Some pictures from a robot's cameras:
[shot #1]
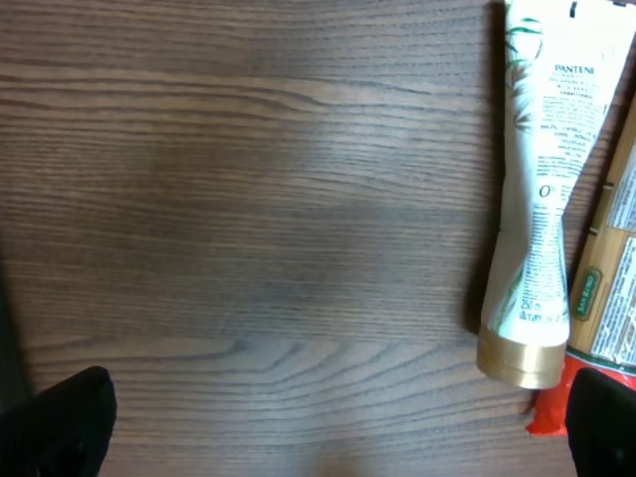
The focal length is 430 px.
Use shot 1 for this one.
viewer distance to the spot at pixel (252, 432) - 29.9 centimetres
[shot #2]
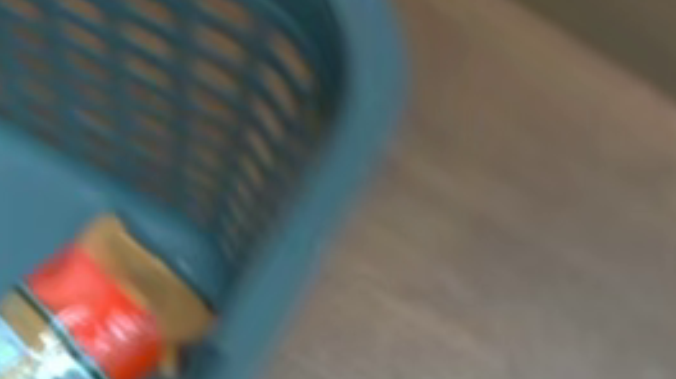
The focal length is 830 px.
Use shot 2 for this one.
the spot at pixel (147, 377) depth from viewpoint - 45.5 centimetres
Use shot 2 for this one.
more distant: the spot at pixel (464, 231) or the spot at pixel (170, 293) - The spot at pixel (464, 231)
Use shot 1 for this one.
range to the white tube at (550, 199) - 21.2 centimetres
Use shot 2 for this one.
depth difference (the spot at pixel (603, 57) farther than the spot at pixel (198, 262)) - 15.9 centimetres
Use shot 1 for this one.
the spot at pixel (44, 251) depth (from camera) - 26.8 centimetres
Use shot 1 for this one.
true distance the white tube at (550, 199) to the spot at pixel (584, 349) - 11.0 centimetres
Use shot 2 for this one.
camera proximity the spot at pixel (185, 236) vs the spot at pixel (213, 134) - The spot at pixel (213, 134)
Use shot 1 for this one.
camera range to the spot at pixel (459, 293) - 27.6 centimetres
